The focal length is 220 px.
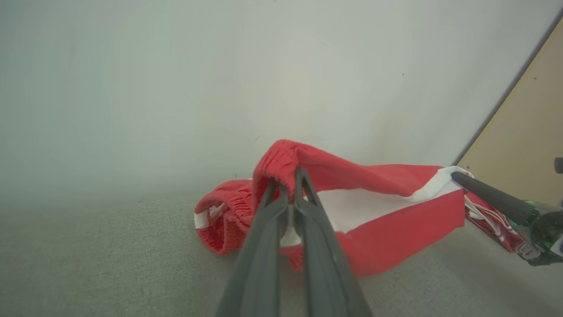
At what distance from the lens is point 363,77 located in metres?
0.49

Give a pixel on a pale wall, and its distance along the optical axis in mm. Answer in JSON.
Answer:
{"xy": [175, 79], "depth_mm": 309}

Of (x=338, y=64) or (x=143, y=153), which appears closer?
(x=143, y=153)

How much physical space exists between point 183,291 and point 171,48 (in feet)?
0.98

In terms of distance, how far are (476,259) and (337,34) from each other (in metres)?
0.47

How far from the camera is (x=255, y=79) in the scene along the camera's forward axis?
1.214 feet

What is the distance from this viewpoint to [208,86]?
0.34 m

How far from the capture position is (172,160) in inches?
14.52

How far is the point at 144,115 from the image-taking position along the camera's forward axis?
1.024ft

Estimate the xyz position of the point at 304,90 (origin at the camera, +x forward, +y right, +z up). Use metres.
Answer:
(0.432, 0.047, 0.157)

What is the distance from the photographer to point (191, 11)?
0.28 m

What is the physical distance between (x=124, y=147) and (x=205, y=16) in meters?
0.23

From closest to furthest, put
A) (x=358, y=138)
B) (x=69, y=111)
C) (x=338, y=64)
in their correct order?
(x=69, y=111) → (x=338, y=64) → (x=358, y=138)

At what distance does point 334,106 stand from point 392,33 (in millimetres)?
206

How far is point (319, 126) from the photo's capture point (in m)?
0.51

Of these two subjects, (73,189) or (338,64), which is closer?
(73,189)

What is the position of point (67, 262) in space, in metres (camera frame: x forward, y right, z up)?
(0.166, -0.177, -0.079)

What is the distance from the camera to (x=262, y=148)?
45.4 centimetres

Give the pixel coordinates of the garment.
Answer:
(387, 207)
